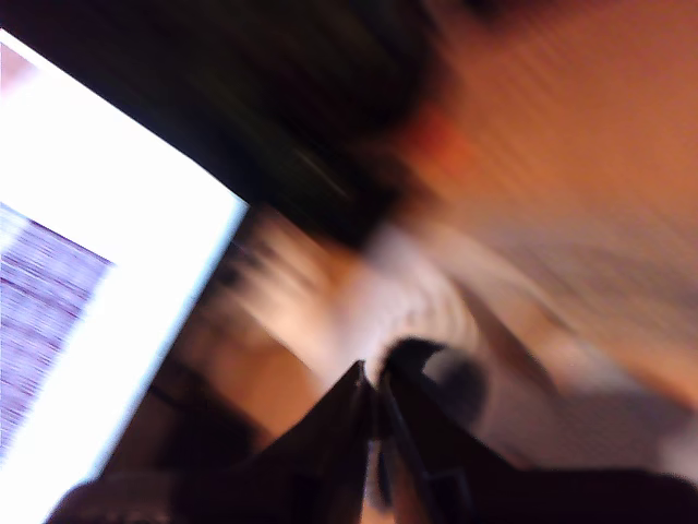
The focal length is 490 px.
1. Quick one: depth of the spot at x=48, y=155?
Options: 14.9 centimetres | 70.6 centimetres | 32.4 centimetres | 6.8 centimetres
32.4 centimetres
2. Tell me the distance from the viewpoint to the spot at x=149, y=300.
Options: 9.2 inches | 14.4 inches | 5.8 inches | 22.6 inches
14.4 inches
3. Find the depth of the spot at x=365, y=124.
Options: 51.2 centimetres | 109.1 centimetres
51.2 centimetres
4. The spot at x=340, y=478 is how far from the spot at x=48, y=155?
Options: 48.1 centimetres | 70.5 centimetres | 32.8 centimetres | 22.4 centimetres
32.8 centimetres
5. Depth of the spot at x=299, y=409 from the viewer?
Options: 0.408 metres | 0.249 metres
0.408 metres
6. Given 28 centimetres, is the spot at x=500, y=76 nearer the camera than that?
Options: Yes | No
No
